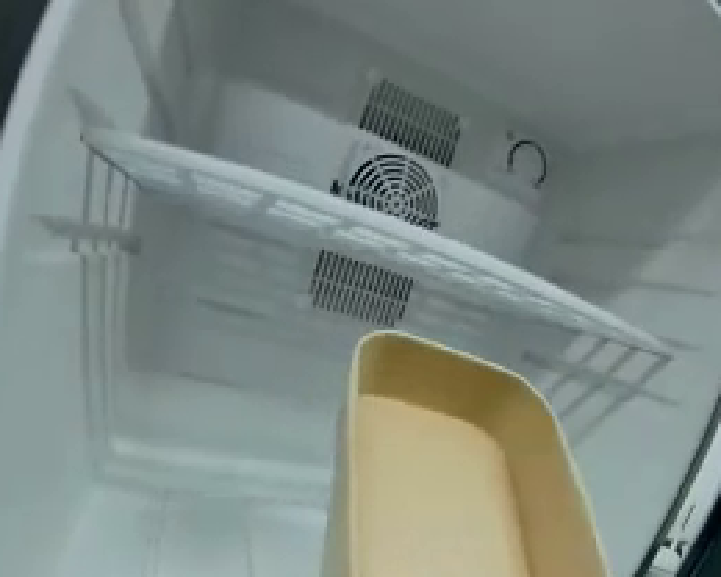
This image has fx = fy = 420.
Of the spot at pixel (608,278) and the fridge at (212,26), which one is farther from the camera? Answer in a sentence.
Between the fridge at (212,26) and the spot at pixel (608,278), the more distant from the lens is the spot at pixel (608,278).
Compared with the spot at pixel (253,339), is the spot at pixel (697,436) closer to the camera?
yes
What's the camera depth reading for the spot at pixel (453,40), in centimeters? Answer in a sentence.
The range from the camera to the spot at pixel (453,40) is 30.8 cm.
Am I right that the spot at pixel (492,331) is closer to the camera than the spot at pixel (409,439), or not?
no
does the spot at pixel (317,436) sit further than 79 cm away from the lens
no
